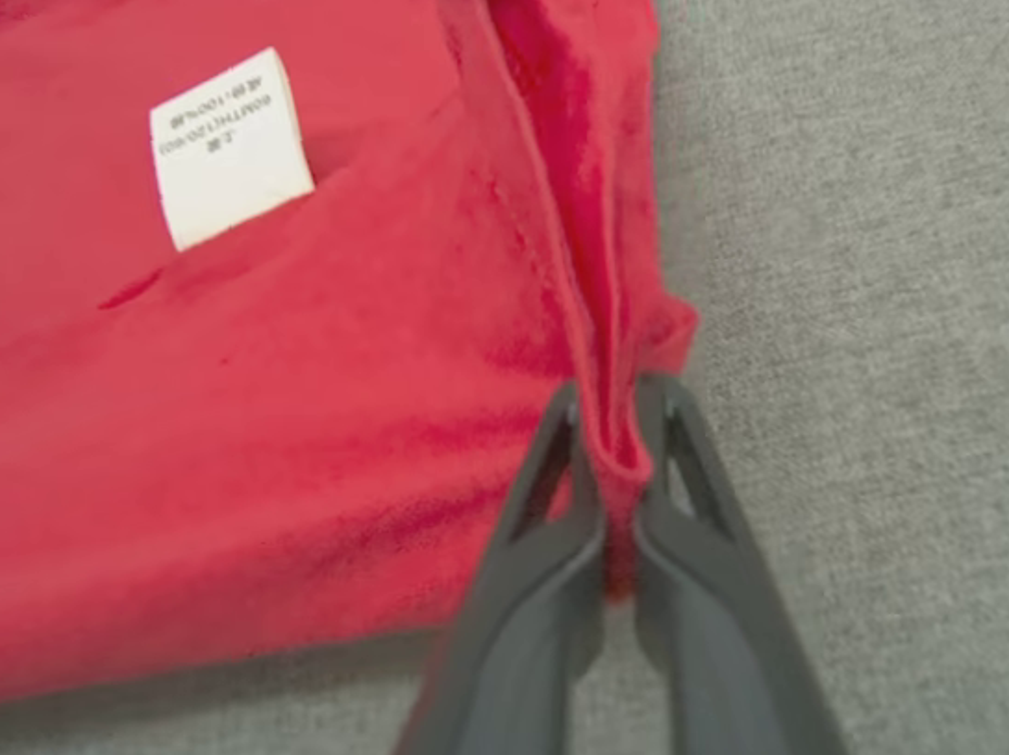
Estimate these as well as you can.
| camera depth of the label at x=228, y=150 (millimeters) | 150 |
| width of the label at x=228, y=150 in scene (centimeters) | 2.5 |
